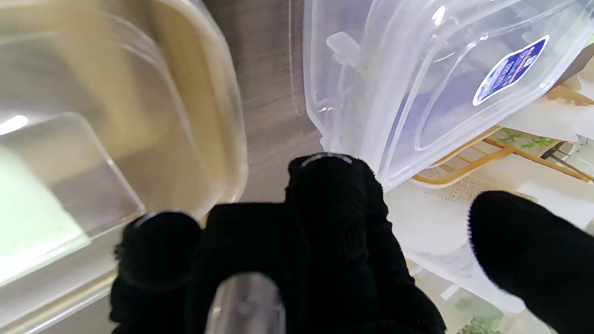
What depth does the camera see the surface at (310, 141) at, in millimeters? 258 millimeters
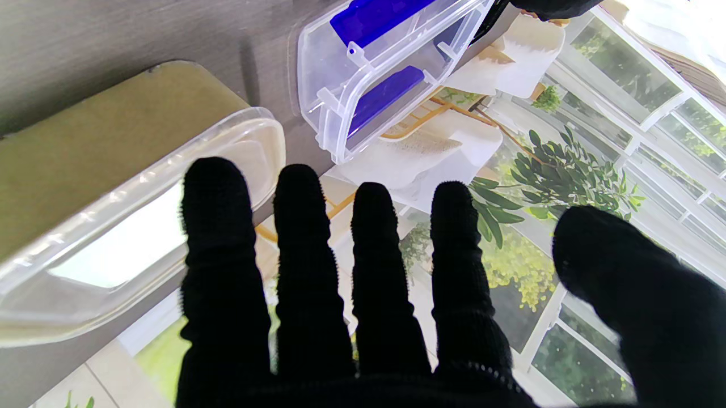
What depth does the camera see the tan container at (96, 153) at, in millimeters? 138 millimeters
